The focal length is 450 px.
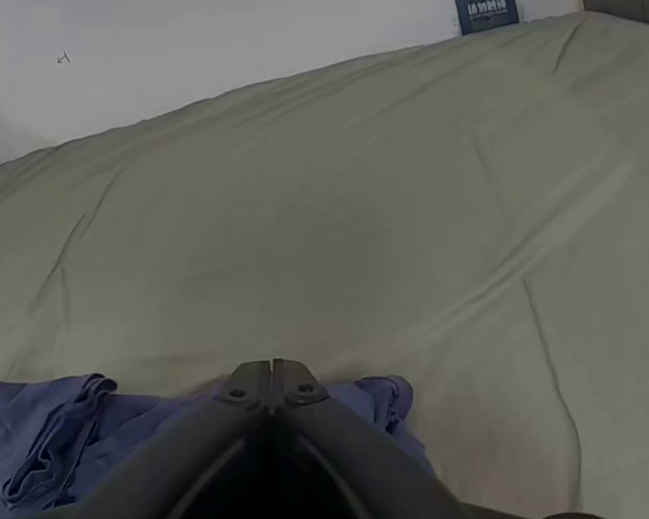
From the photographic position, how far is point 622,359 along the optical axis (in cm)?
29.7

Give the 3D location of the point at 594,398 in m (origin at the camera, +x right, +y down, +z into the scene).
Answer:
(0.195, 0.107, 0.283)

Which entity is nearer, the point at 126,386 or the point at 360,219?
the point at 126,386

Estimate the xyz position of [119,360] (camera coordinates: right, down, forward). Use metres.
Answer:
(-0.209, 0.113, 0.433)

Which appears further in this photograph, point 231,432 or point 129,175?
point 129,175

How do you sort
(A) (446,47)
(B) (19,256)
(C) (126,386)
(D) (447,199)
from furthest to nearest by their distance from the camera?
(A) (446,47), (B) (19,256), (D) (447,199), (C) (126,386)

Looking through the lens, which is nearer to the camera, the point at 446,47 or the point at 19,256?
the point at 19,256

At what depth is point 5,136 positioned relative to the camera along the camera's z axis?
133.2 centimetres

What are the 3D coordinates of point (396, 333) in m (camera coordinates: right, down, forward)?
(0.062, 0.065, 0.385)

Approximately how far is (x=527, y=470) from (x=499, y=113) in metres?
0.52

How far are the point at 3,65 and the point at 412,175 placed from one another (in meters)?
1.45

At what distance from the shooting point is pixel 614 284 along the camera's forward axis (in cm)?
34.7

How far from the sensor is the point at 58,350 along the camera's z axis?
1.512ft

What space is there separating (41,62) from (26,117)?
0.765ft

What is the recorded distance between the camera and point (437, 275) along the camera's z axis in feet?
1.39

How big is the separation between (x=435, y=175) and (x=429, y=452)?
1.150ft

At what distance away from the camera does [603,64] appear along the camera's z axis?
623 mm

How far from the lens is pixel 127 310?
494 millimetres

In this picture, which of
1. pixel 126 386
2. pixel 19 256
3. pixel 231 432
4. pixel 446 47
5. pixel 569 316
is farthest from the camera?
pixel 446 47

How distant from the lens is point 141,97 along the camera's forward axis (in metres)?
1.24

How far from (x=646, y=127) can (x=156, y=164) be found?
2.753 feet

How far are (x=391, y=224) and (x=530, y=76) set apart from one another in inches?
17.06

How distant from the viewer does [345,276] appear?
17.94 inches
